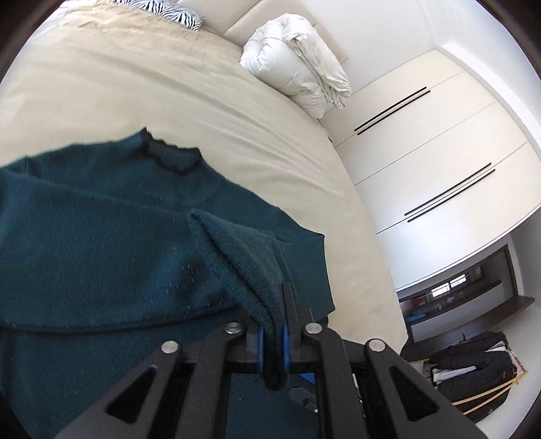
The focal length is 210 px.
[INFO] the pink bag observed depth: not in the image
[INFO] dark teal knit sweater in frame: yes
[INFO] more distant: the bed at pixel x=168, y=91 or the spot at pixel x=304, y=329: the bed at pixel x=168, y=91
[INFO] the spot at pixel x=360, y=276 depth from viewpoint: 57.5 cm
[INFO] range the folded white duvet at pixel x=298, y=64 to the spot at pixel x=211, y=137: 83.6 cm
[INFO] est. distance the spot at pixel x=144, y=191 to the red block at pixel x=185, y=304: no red block in this image
